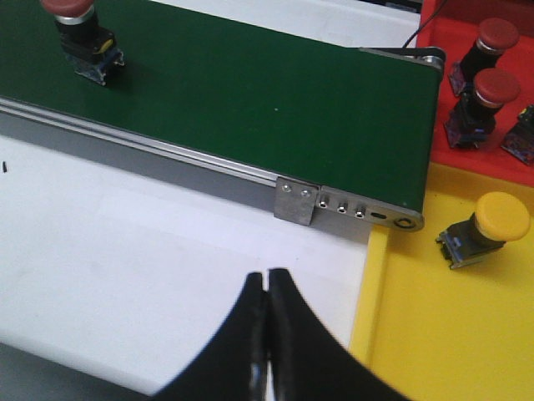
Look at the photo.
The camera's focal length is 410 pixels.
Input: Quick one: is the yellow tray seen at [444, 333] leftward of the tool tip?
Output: No
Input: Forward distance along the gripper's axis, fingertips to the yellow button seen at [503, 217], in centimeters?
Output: 17.1 cm
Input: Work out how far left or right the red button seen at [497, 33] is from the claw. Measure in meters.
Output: Right by 0.211 m
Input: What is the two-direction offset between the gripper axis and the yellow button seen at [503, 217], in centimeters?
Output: Right by 16.5 cm, down by 5.0 cm
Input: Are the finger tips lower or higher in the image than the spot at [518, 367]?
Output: Higher
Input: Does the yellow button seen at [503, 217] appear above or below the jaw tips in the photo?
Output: Above
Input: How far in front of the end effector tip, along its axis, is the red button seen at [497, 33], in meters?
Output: 0.315 m
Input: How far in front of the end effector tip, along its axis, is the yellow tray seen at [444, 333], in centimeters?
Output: 17.0 cm
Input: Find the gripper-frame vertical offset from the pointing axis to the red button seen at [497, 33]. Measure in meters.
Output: Up by 0.072 m
